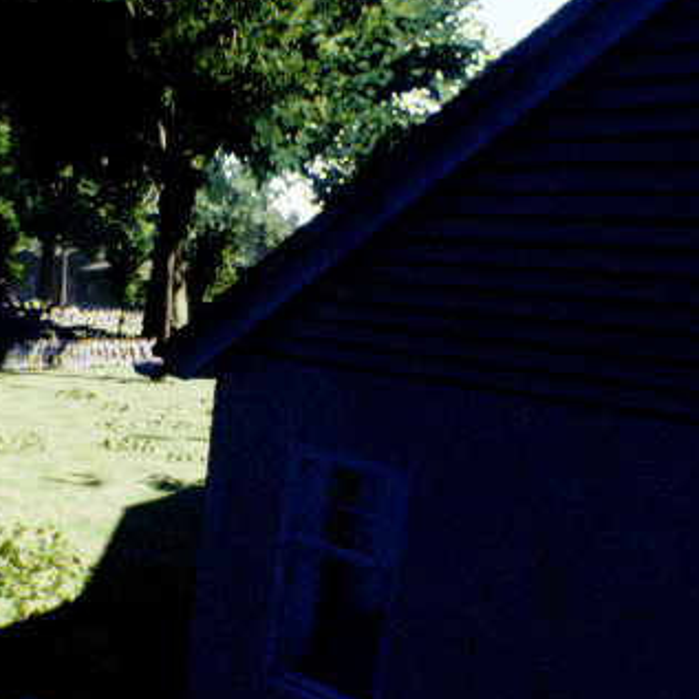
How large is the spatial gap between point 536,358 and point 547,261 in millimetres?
612

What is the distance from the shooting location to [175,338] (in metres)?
5.50

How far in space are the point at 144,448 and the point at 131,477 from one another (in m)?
2.37

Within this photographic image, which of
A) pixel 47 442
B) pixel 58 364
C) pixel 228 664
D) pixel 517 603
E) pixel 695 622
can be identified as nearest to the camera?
pixel 695 622

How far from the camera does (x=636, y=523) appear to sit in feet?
14.8

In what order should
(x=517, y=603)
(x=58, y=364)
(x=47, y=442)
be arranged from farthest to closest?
(x=58, y=364) → (x=47, y=442) → (x=517, y=603)

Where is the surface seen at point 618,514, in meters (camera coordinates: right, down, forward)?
(1.59, 1.02, 4.56)

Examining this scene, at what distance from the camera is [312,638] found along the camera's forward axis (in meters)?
7.79

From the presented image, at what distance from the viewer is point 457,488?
5.00m

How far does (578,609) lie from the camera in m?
4.65

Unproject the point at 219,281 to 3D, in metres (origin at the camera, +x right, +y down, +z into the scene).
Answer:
(-7.60, -3.88, 40.19)

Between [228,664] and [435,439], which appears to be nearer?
[435,439]

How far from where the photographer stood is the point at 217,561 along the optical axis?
234 inches

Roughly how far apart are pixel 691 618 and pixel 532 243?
2.41 m

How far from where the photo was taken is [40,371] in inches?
1075

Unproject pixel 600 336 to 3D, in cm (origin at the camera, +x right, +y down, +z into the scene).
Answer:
(148, -6, 462)

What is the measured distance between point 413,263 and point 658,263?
149cm

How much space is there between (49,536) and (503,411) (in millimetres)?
8020

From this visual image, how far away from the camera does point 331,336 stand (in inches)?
214

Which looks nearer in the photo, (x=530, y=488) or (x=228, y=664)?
(x=530, y=488)

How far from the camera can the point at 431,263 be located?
5.09 metres

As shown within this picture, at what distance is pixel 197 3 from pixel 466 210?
22.4 metres

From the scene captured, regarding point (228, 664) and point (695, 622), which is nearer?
point (695, 622)
